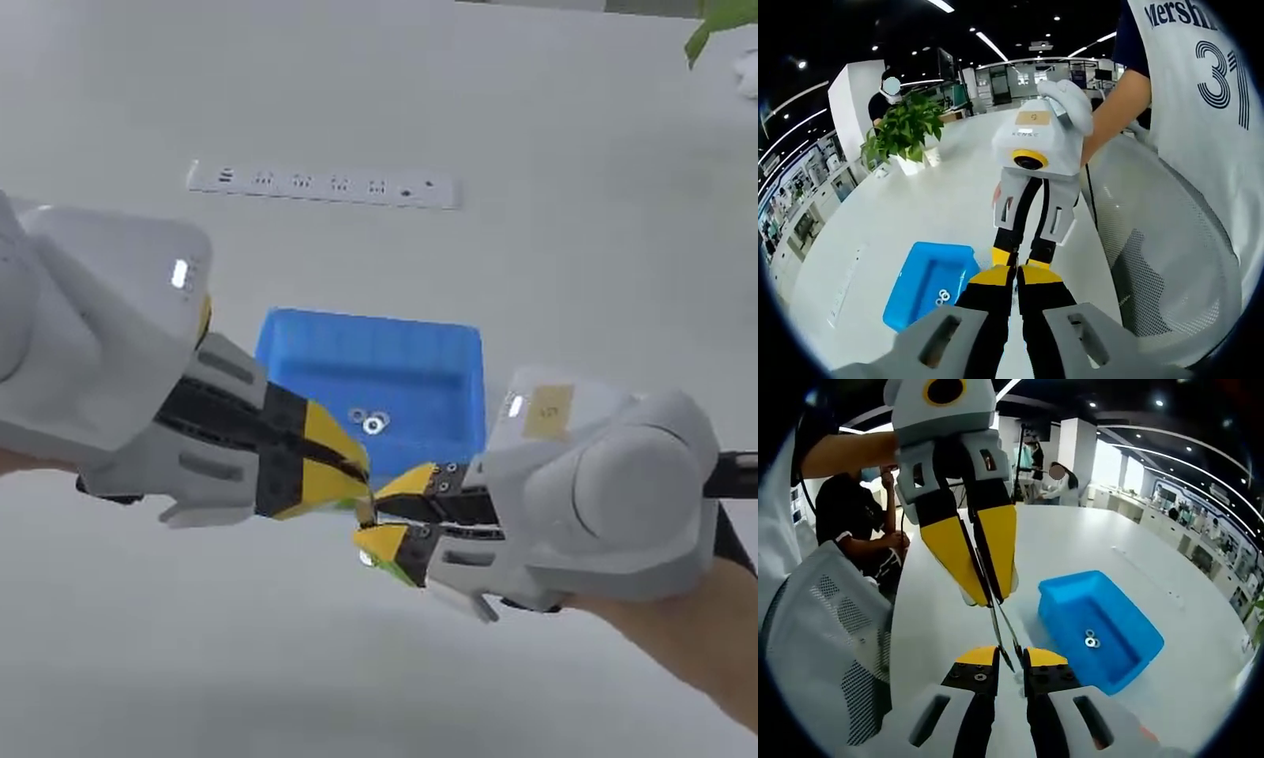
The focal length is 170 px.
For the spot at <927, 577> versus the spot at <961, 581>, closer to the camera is the spot at <961, 581>.
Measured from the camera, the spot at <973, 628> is 21.5cm away.
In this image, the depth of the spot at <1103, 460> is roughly 341.5cm.
